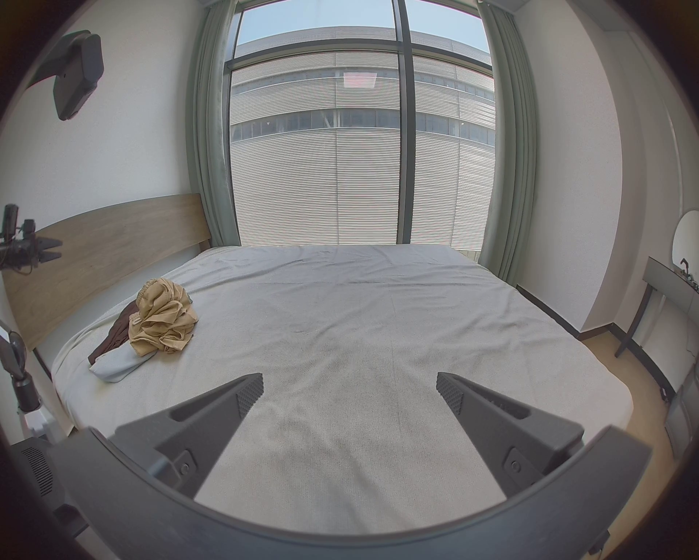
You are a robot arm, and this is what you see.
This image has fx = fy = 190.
[request] Is the distance from the camera to the point at x=372, y=179 smaller than the distance from the camera to the point at x=386, y=373? Return a boolean.
[reply] false
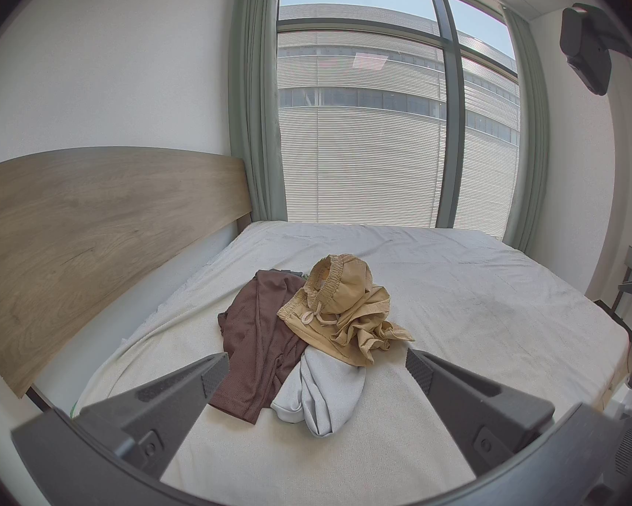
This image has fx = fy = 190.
[request] Is the distance from the camera to the point at x=438, y=104 smaller than the distance from the camera to the point at x=220, y=177? Return a boolean.
[reply] false
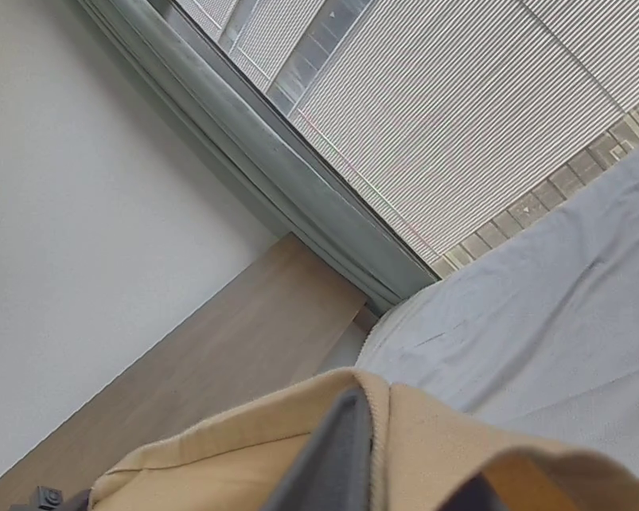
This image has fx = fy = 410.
[request] Is the distance from the camera to the point at x=400, y=56 smaller than the distance from the camera to the point at x=248, y=286? Return a boolean.
[reply] true
